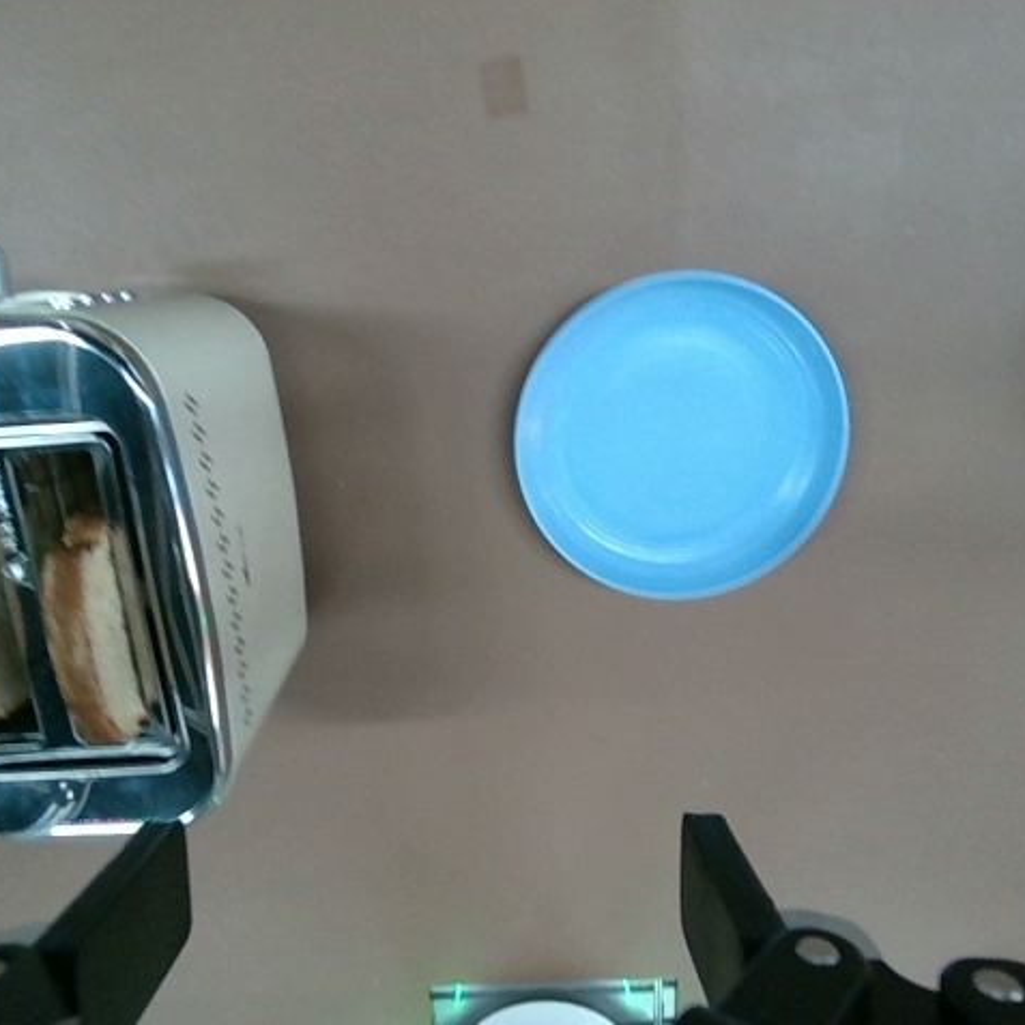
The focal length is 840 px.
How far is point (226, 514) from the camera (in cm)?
40.0
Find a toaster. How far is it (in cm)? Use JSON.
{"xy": [121, 407], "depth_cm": 33.6}
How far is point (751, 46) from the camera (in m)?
0.456
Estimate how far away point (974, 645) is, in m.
0.561
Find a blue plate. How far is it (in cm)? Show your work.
Position in the image: (684, 417)
Opposite edges: (516, 435), (847, 435)
Apparent size = 847 - 516 = 331 px
Actual size ≈ 19.9 cm
Depth = focal length * actual size / apparent size = 840 * 19.9 / 331 = 50.5 cm
